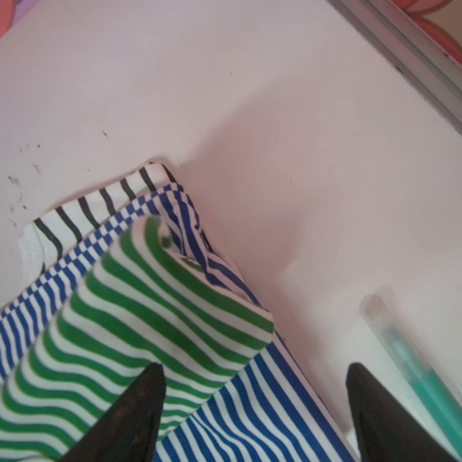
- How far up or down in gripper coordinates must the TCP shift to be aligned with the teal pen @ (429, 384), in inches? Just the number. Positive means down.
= +1.7
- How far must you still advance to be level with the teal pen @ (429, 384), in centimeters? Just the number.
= 2.7
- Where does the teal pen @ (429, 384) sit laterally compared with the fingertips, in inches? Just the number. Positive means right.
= +3.6
